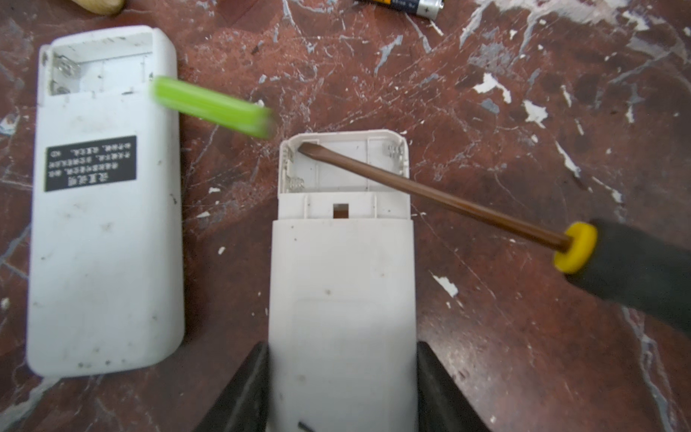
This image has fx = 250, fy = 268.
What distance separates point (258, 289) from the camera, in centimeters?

10.8 centimeters or so.

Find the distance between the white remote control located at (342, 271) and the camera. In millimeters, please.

88 millimeters, roughly.

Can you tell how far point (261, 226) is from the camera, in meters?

About 0.111 meters from the camera.

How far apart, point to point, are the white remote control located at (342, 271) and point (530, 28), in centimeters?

Approximately 13.8 centimeters.

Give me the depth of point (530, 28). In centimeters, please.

About 11.9 centimeters from the camera.

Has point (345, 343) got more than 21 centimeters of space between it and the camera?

No.

